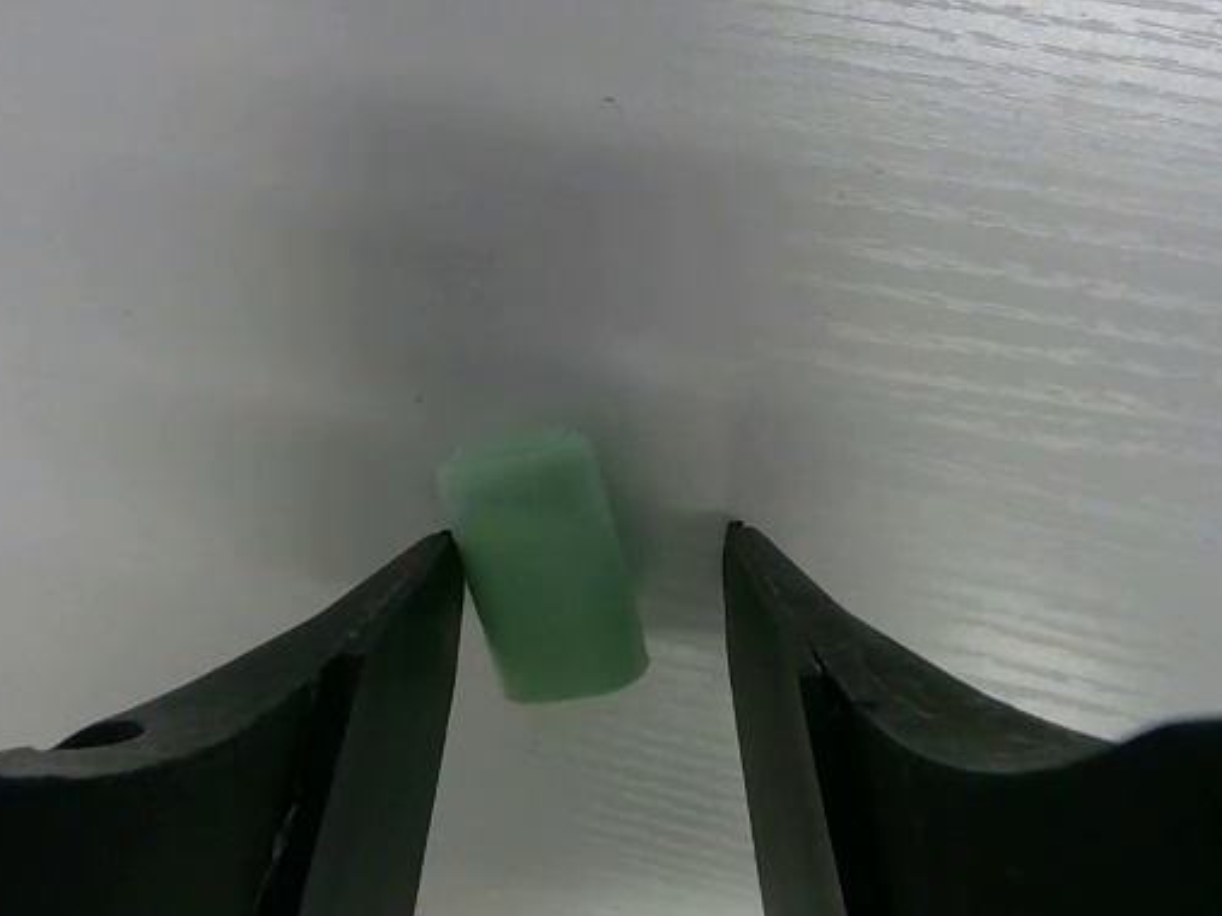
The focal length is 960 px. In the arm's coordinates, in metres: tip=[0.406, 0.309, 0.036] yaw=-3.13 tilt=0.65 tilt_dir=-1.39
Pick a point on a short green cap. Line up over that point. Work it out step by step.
Short green cap: at (543, 562)
Going straight down, the gripper lands at: (590, 551)
Error right in the picture ≈ -0.006 m
Error up in the picture ≈ 0.000 m
Picture right, in the arm's axes = (cos(yaw), sin(yaw)) = (cos(-3.13), sin(-3.13)) = (-1.000, -0.012)
Picture up, in the arm's axes = (-sin(yaw), cos(yaw)) = (0.012, -1.000)
Move = error right × picture right + error up × picture up = -0.006 × (-1.000, -0.012) + 0.000 × (0.012, -1.000) = (0.006, 0.000) m
Target = tip + move = (0.406, 0.309) + (0.006, 0.000) = (0.412, 0.309) m
Length of the move = √(0.006² + 0.000²) = 0.006 m
Already lined up (within 0.02 m)? 0.006 < 0.02, so yes
